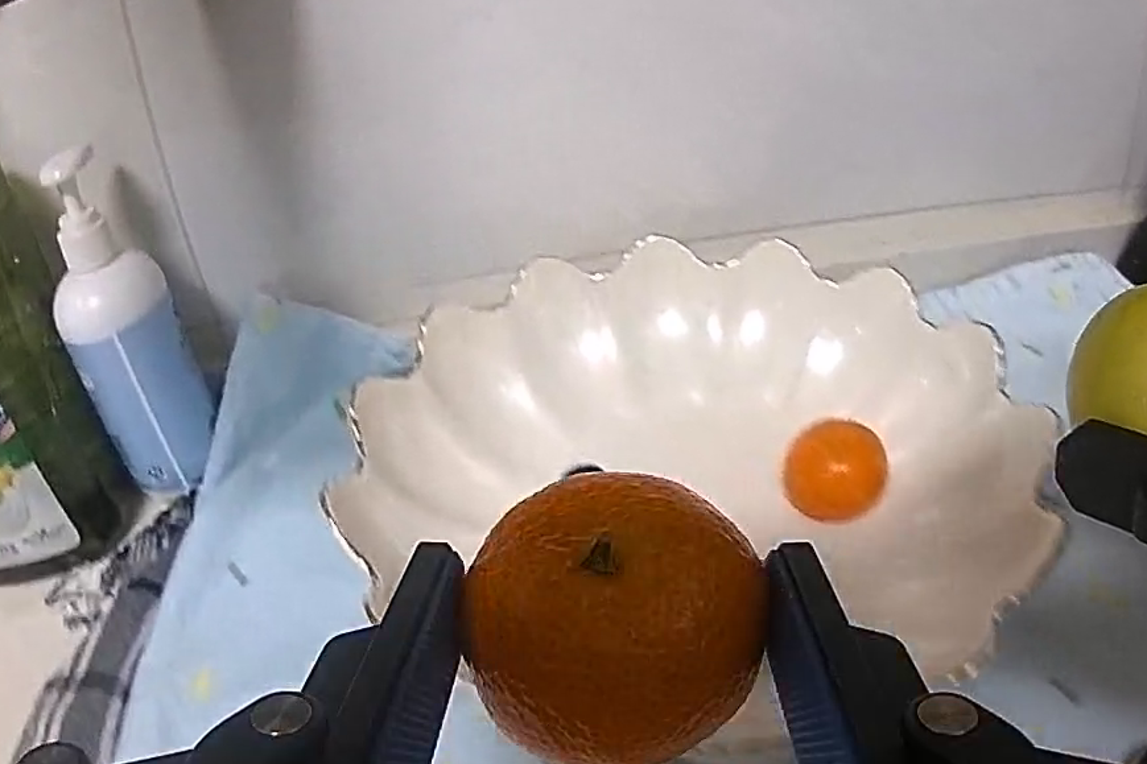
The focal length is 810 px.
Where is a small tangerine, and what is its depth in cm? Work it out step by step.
Position in the image: (836, 470)
Edges: (834, 417), (834, 523)
Size in the image = 523 - 417 = 106 px
Real size: about 4.5 cm
Distance from the camera = focal length * real size / size in the image = 810 * 4.5 / 106 = 34.4 cm
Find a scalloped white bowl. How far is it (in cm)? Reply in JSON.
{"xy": [953, 367], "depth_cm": 34.6}
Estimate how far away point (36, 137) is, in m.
0.324
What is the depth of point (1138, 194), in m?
0.494
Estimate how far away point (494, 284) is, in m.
0.434
